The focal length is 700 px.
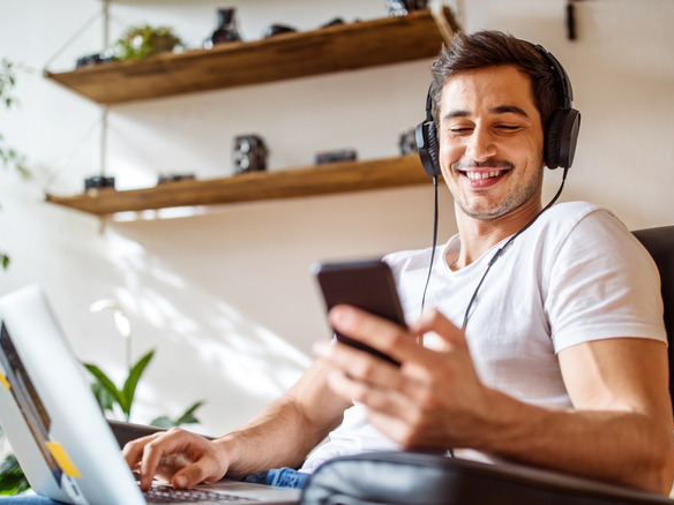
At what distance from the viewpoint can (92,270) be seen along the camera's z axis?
2.72 m

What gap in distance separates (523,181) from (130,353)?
1.85m

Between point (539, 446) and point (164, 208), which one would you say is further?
point (164, 208)

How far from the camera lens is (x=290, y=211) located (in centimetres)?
252

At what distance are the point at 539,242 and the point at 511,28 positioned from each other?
4.39 ft

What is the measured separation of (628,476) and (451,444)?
0.71ft

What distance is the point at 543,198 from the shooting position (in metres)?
2.01

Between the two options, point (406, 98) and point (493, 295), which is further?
point (406, 98)

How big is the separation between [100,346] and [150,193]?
2.17ft

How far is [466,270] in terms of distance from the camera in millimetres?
1141

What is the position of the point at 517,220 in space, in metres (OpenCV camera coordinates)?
(0.32, -0.06, 1.23)

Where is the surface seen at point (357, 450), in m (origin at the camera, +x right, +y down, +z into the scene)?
(0.03, 0.31, 1.09)

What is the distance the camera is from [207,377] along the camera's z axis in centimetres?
253

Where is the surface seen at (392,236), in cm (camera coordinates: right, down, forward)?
(19, -5, 239)

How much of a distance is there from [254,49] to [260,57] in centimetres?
6

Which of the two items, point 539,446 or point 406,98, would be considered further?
point 406,98

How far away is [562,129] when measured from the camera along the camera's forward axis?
1.18 m

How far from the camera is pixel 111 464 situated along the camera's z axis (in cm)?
68

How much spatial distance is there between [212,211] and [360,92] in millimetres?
691

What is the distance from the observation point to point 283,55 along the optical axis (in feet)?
7.74

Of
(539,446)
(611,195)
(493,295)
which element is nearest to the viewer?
(539,446)

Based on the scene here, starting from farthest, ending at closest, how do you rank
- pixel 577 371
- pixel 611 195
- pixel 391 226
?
1. pixel 391 226
2. pixel 611 195
3. pixel 577 371

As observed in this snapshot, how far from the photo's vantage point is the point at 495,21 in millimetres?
2145
